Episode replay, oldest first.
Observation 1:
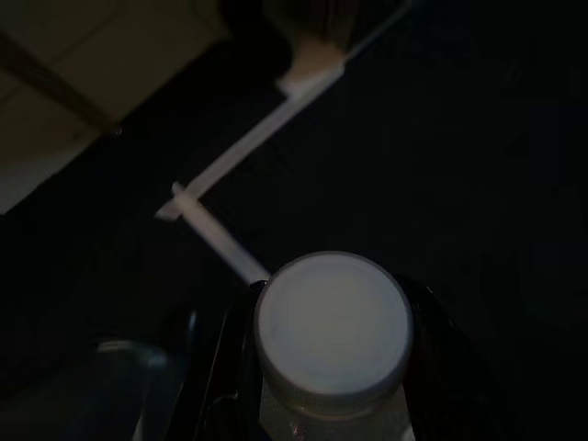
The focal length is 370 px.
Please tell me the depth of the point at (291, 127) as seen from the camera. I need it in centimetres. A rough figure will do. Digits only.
71
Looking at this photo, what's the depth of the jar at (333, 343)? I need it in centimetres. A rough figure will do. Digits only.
7
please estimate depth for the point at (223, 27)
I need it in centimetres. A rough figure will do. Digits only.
76
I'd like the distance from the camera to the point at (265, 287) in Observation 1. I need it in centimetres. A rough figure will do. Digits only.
8
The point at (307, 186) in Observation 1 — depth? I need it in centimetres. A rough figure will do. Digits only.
69
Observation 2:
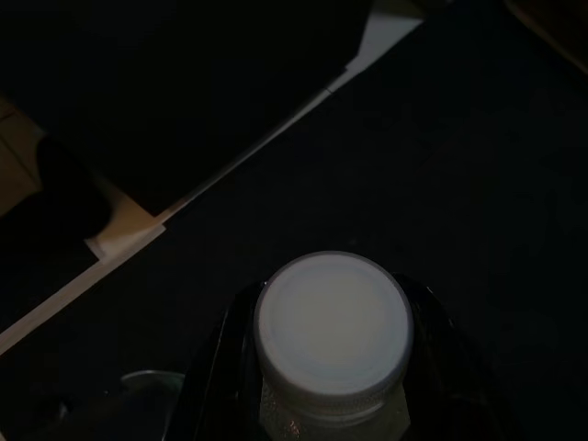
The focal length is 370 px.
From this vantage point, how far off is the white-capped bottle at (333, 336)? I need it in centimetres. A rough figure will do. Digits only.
7
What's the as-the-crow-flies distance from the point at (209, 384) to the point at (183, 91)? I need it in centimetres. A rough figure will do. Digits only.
44
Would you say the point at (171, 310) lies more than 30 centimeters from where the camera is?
yes
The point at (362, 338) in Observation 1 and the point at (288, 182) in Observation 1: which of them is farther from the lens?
point at (288, 182) in Observation 1
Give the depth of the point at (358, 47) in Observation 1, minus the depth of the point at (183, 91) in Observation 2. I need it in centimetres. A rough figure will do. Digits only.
31
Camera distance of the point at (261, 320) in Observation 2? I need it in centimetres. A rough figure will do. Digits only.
7
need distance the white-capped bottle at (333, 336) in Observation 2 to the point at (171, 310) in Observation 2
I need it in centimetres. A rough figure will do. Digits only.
64
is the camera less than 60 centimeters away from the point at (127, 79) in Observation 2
yes
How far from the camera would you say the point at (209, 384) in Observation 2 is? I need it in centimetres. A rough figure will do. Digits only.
7
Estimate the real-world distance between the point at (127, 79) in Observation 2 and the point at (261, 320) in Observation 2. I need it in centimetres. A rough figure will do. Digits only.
38
